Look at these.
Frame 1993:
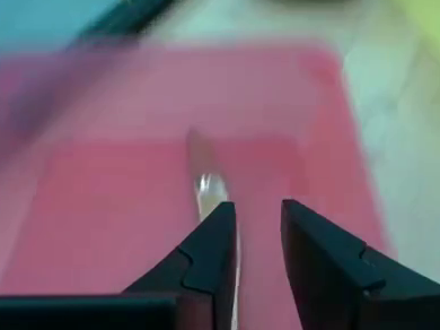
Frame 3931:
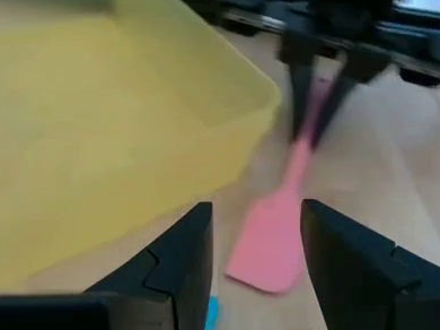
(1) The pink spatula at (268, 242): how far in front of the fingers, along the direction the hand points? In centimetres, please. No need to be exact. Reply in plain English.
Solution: Measured along the approach axis, the fingertips are short of the pink spatula at (268, 242) by 8cm.
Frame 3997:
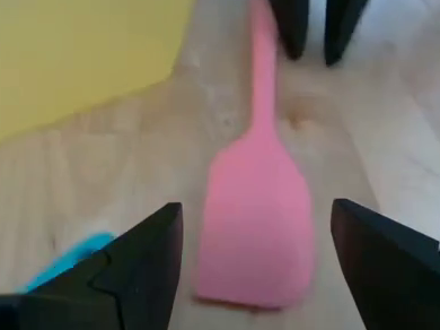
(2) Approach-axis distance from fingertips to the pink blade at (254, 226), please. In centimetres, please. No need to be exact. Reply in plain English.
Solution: Measured along the approach axis, the fingertips are short of the pink blade at (254, 226) by 1cm.
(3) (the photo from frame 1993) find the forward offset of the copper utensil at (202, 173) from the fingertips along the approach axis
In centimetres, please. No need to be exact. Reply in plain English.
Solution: In the gripper's forward direction, the gap from the tips to the copper utensil at (202, 173) measures 10cm.
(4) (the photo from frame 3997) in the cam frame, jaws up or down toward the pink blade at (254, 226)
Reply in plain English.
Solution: Seen from the hand camera, aiming at the pink blade at (254, 226) calls for a shift down.
